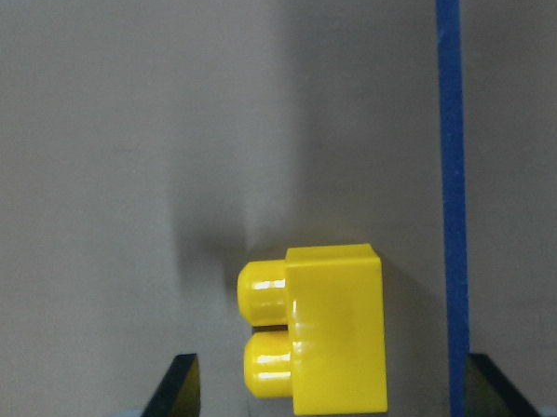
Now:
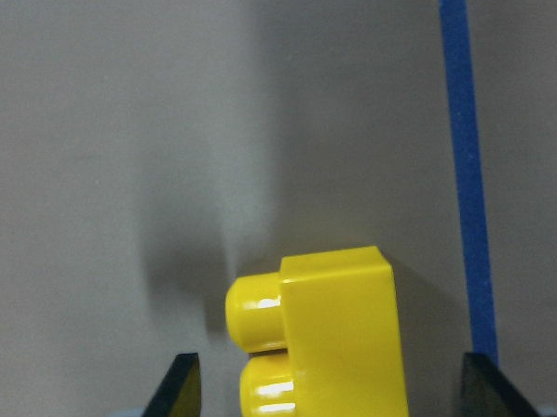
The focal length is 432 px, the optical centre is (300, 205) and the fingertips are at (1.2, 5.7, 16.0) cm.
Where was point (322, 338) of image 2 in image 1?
[317, 318]
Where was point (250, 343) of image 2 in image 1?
[255, 318]
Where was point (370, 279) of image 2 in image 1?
[362, 271]
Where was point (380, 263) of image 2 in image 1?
[372, 258]
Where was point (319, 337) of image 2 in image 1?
[315, 317]
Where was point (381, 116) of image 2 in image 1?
[382, 132]
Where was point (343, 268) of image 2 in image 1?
[340, 259]
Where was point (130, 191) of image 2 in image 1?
[162, 182]
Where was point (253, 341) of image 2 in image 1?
[259, 316]
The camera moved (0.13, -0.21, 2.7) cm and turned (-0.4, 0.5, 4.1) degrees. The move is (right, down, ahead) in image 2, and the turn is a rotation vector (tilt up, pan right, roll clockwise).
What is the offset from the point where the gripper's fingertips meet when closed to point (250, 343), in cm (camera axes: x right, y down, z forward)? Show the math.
In image 1: (255, 318)
Lens distortion: small
With the camera's turn undone = (255, 318) rotated by (0.4, -0.5, -4.1) degrees = (259, 318)
Shift in y = 318 − 343 = -25 px
Pixels from centre = 318 − 205 = 113 px
Depth = (focal length × move down − pixels from centre × move ahead) ÷ shift = (432 × (-0.21) − 113 × 2.7) ÷ (-25) = (-90.72 − 305.1) ÷ (-25) = -395.82 ÷ (-25) = 15.8 cm
Right of the camera = (x − centre x) × depth ÷ focal length = (250 − 300) × 15.8 ÷ 432 = -1.8 cm
Down from the camera = (y − centre y) × depth ÷ focal length = (343 − 205) × 15.8 ÷ 432 = 5.0 cm
From the fingertips = (right, down, depth) − fingertips = (-1.8, 5.0, 15.8) − (1.2, 5.7, 16.0) = (-3.0, -0.7, -0.2) cm
Between the fingers? maybe
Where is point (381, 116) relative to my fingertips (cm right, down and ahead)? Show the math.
In image 1: (382, 132)
Lens distortion: small
With the camera's turn undone = (382, 132) rotated by (0.4, -0.5, -4.1) degrees = (373, 123)
Shift in x = 373 − 381 = -8 px, too small to triangulate
Depth by eye ≈ 16.5 cm
Right of the camera = (x − centre x) × depth ÷ focal length = (381 − 300) × 16.5 ÷ 432 = 3.1 cm
Down from the camera = (y − centre y) × depth ÷ focal length = (116 − 205) × 16.5 ÷ 432 = -3.4 cm
From the fingertips = (right, down, depth) − fingertips = (3.1, -3.4, 16.5) − (1.2, 5.7, 16.0) = (1.9, -9.1, 0.5) cm
Between the fingers? no
